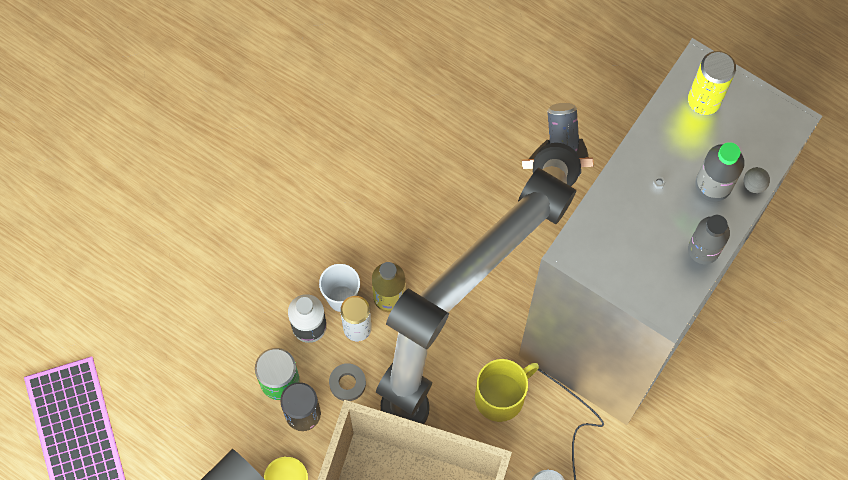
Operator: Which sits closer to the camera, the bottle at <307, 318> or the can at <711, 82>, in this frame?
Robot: That's the can.
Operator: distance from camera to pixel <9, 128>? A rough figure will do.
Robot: The camera is 11 feet from pixel <9, 128>.
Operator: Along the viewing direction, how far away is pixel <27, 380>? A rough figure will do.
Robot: Close to 10 feet.
